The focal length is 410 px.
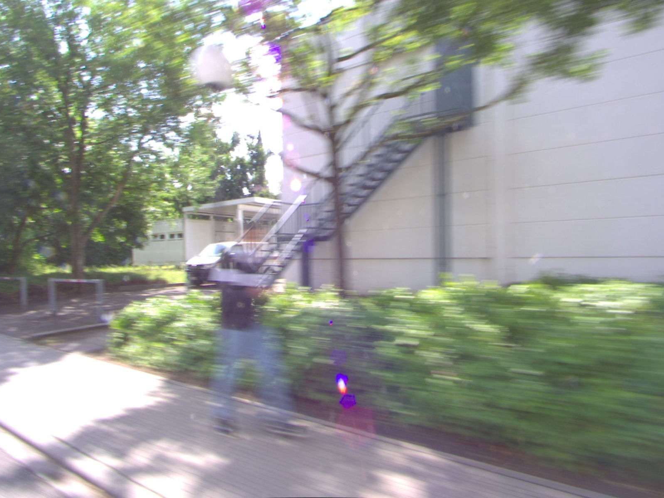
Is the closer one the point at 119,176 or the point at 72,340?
the point at 72,340

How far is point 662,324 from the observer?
3.74m

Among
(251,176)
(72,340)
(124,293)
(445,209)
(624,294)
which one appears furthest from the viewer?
(251,176)

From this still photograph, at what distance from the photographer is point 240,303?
3186 mm

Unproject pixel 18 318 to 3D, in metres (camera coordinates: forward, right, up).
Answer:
(9.43, -7.54, -1.60)

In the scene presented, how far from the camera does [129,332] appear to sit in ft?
19.9

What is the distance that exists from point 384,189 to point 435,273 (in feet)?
8.30

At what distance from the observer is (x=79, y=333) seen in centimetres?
748

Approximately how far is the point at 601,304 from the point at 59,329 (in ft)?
30.6

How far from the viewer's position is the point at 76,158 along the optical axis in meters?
14.1

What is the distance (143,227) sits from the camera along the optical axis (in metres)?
18.0

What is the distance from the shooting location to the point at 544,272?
7603 mm

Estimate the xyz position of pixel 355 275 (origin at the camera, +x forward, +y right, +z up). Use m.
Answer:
(11.58, 0.65, -0.72)

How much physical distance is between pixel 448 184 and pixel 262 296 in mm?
7362

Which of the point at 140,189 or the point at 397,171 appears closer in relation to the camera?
the point at 397,171

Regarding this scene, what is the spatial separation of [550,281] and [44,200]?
1964 cm

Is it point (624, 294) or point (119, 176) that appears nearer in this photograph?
point (624, 294)

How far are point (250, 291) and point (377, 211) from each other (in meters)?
8.35

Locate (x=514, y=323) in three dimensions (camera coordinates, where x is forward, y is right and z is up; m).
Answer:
(3.59, 1.57, -0.62)

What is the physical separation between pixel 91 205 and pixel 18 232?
3.16 meters

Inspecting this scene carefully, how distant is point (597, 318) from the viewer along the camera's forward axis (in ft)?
14.2

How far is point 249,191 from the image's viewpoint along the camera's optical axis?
2165 inches

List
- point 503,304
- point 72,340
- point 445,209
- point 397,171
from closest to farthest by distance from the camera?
point 503,304 < point 72,340 < point 445,209 < point 397,171
